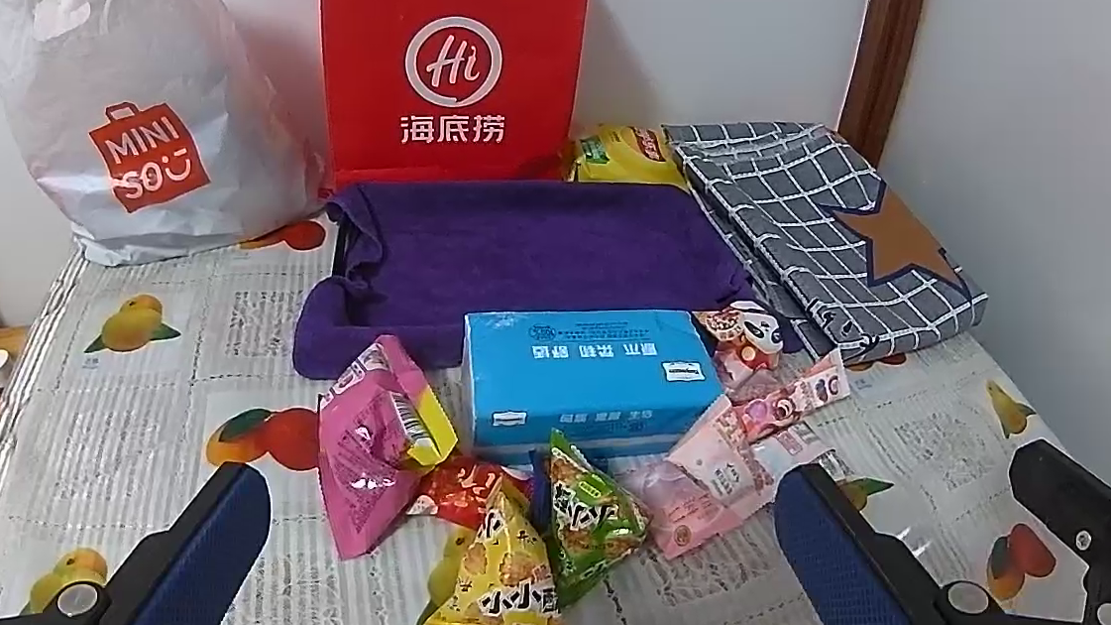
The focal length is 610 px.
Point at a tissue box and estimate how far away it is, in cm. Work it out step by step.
Position in the image: (619, 382)
Endpoints: (468, 391), (719, 386)
Size in the image = √((719 − 468)² + (391 − 386)²) = 251 px
True size ≈ 15.3 cm
Distance = focal length × true size ÷ size in the image = 610 × 15.3 ÷ 251 = 37.2 cm
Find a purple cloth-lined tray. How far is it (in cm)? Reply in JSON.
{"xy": [426, 256], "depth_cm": 53.1}
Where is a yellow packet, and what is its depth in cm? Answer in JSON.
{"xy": [503, 601], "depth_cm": 26.3}
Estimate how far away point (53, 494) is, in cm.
29.8
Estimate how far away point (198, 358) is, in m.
0.411
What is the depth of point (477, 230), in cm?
56.5
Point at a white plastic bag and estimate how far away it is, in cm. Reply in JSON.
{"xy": [146, 122], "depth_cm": 41.2}
